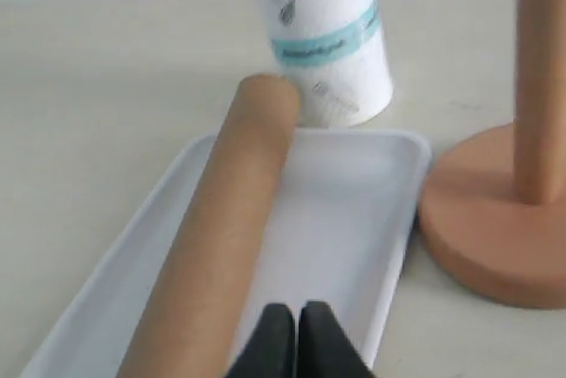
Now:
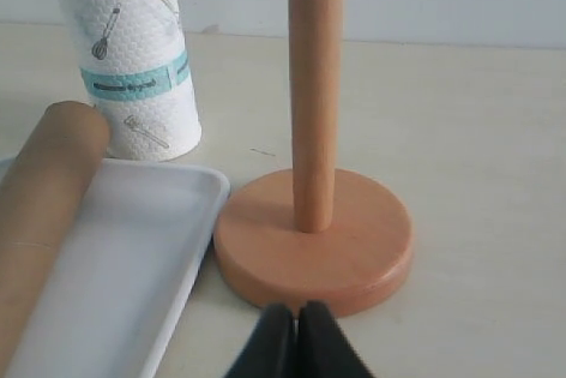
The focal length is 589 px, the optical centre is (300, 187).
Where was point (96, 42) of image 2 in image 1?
[283, 7]
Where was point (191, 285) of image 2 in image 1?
[399, 266]
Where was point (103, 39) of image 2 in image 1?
[290, 2]
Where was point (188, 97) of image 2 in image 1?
[378, 53]
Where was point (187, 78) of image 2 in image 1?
[376, 32]
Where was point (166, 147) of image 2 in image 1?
[356, 110]
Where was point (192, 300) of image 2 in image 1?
[402, 284]
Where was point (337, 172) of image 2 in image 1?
[562, 126]
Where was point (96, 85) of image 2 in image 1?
[285, 53]
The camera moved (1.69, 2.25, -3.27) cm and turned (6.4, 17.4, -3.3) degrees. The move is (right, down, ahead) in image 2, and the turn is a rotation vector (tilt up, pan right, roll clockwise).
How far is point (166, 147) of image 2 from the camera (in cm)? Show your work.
Same point in image 1: (356, 110)
Lens distortion: small
Corrected for the turn = (356, 110) rotated by (-6.4, -17.4, 3.3) degrees = (178, 174)
Shift in y = 174 − 147 = 27 px
Pixels from centre = 174 − 187 = -13 px
Depth = (focal length × move down − pixels from centre × move ahead) ÷ shift = (589 × 2.25 − (-13) × (-3.27)) ÷ 27 = (1325.25 − 42.51) ÷ 27 = 1282.74 ÷ 27 = 47.5 cm
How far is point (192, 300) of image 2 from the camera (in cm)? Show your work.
Same point in image 1: (402, 284)
Lens distortion: small
Corrected for the turn = (402, 284) rotated by (-6.4, -17.4, 3.3) degrees = (214, 354)
Shift in y = 354 − 300 = 54 px
Pixels from centre = 354 − 187 = 167 px
Depth = (focal length × move down − pixels from centre × move ahead) ÷ shift = (589 × 2.25 − 167 × (-3.27)) ÷ 54 = (1325.25 − (-546.09)) ÷ 54 = 1871.34 ÷ 54 = 34.7 cm
